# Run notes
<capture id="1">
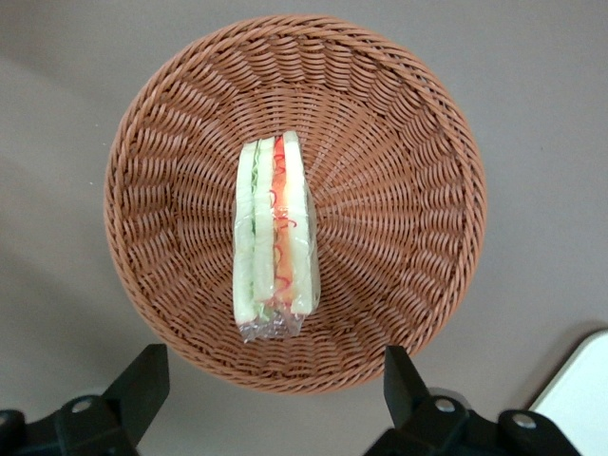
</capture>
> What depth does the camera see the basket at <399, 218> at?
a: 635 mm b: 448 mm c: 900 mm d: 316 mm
d
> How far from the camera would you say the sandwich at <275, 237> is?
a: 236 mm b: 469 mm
a
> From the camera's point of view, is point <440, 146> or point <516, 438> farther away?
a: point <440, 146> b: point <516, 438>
a
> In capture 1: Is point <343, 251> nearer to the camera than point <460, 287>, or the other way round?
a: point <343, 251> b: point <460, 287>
b
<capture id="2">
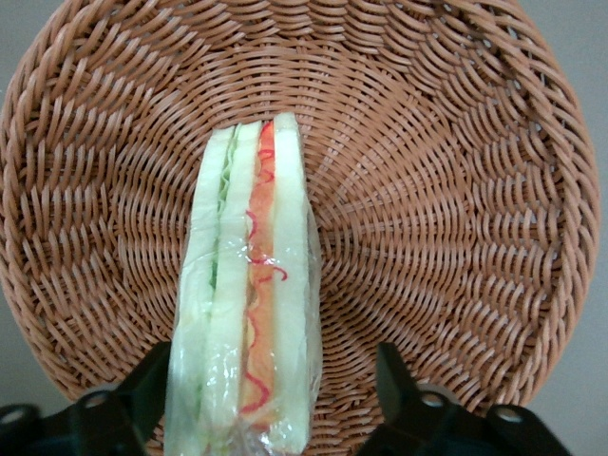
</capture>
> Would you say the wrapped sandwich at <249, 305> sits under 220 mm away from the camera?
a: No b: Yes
b
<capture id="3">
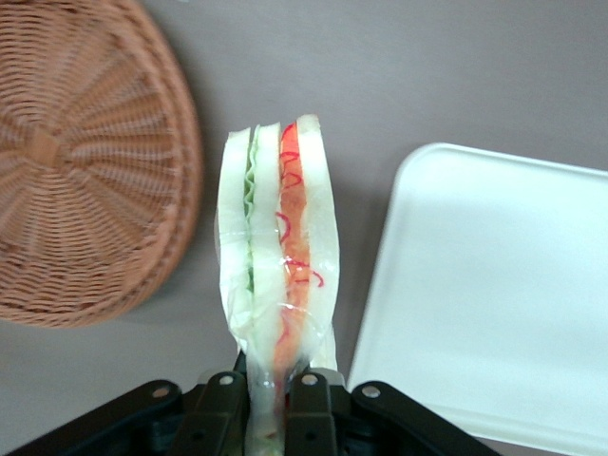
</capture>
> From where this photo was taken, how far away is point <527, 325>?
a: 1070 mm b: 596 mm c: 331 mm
c
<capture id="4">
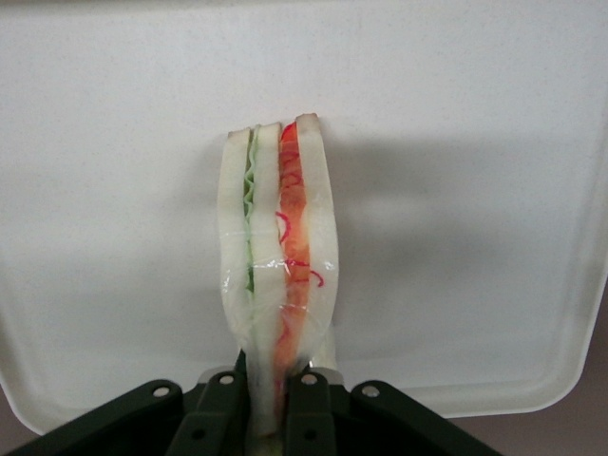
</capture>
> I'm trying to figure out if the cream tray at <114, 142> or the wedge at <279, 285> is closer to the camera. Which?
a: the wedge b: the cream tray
a
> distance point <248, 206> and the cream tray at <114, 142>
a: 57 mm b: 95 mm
b
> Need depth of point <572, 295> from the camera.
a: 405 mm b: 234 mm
b
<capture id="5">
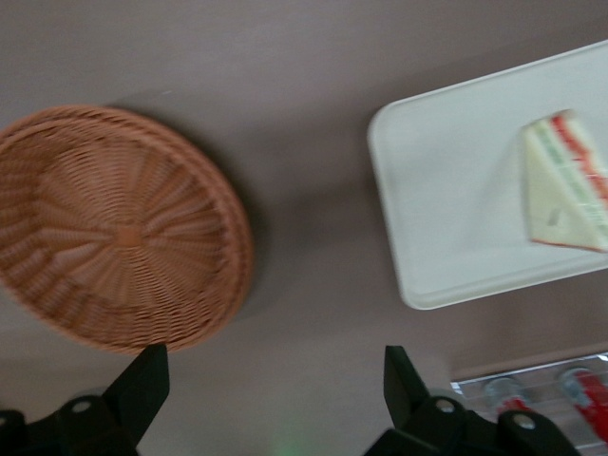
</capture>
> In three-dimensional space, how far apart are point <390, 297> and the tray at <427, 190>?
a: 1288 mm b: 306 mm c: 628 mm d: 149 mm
d
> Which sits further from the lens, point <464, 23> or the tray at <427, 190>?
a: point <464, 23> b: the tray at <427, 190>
b
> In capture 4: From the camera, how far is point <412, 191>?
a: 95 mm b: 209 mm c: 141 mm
b
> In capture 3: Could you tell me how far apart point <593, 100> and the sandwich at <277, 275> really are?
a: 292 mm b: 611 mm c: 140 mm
a
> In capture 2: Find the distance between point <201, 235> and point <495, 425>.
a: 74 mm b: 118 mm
b
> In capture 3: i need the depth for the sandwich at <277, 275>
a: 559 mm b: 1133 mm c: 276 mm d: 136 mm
d
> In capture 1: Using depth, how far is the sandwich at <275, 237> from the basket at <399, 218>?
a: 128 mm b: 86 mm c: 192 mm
a
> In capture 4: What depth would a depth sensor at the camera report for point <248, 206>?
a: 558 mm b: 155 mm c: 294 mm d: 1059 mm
b
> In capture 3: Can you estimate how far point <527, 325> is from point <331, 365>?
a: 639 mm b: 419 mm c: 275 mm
c
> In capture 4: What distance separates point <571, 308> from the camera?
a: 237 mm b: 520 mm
a
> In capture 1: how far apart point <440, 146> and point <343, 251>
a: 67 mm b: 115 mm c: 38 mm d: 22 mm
b
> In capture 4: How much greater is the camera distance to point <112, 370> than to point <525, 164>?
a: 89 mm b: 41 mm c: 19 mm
b
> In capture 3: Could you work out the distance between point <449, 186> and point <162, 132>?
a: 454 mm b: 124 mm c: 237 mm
c
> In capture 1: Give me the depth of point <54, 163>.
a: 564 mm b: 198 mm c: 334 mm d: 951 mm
c
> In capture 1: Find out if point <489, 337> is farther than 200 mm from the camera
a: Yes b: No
a
